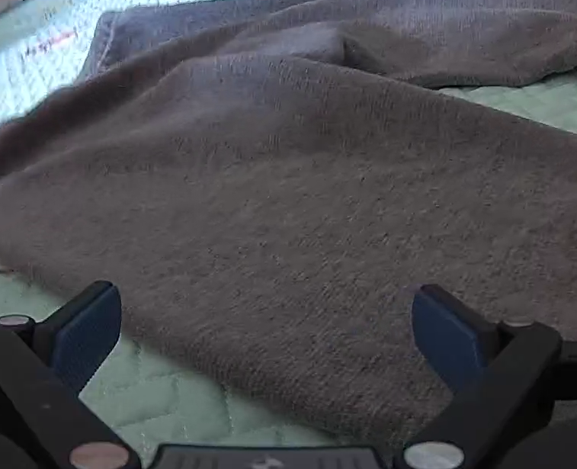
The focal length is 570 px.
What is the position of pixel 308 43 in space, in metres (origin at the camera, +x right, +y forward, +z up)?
(0.014, 0.386, 0.135)

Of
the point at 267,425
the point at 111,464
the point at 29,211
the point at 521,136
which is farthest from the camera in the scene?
the point at 29,211

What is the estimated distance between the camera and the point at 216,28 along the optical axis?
454 millimetres

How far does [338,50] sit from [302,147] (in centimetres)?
11.6

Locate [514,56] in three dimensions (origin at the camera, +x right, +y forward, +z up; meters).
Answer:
(0.143, 0.325, 0.108)

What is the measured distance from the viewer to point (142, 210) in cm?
28.6

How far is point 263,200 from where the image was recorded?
0.264 m

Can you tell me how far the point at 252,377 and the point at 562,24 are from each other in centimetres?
29.7

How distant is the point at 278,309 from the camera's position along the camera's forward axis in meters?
0.209

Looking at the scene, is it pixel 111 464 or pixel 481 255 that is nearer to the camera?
pixel 111 464

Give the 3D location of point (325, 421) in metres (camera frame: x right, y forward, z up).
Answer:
(0.011, 0.169, -0.058)

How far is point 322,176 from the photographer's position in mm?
266

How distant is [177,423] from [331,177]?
0.133 m

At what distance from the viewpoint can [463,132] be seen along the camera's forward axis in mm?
250

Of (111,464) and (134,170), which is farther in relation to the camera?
(134,170)

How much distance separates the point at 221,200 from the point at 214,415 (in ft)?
0.383

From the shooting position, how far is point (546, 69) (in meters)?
0.308

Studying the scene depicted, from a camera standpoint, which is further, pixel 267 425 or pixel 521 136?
pixel 521 136

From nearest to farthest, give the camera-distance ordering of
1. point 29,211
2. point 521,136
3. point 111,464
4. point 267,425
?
point 111,464, point 267,425, point 521,136, point 29,211

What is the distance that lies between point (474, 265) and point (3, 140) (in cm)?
33.7

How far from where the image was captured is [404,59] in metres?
0.362

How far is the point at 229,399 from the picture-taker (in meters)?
0.192

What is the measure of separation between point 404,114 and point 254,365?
14.3 centimetres
